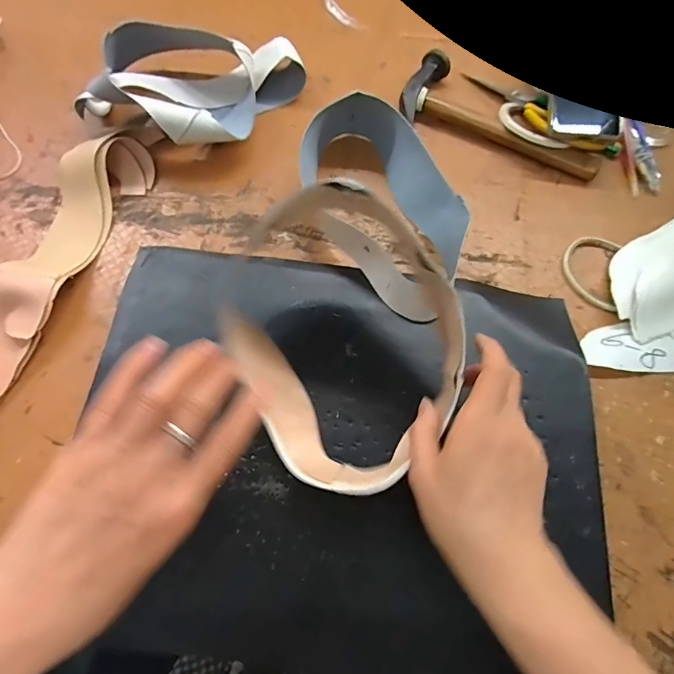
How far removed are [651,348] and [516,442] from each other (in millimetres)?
232

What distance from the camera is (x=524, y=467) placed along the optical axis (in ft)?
0.853

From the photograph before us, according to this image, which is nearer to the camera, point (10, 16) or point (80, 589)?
point (80, 589)

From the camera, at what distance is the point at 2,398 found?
0.356 m

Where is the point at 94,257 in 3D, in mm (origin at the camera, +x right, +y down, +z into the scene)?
(-237, -77, 413)

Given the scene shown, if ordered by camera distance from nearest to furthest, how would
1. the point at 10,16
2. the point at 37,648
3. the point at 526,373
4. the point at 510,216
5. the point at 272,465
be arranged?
the point at 37,648 < the point at 272,465 < the point at 526,373 < the point at 510,216 < the point at 10,16

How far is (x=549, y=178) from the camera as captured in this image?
1.557 ft

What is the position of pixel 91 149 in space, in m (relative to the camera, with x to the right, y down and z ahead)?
(-0.246, -0.188, 0.422)

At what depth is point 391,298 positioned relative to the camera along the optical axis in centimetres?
38.0

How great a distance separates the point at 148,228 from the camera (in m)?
0.431

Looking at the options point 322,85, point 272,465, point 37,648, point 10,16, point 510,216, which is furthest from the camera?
point 10,16

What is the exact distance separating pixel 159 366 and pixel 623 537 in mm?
366

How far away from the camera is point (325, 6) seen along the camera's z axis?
24.05 inches

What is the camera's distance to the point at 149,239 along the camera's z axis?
428mm

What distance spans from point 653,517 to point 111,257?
0.532m

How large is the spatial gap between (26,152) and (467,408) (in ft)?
1.712

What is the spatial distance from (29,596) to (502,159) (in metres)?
0.542

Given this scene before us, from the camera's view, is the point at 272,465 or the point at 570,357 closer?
the point at 272,465

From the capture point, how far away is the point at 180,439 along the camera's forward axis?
0.225m

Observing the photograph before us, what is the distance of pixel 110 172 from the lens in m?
0.437

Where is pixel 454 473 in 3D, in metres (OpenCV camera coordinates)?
(0.071, 0.082, 0.254)

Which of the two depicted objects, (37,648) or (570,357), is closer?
(37,648)

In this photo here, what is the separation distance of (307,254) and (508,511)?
0.292 metres
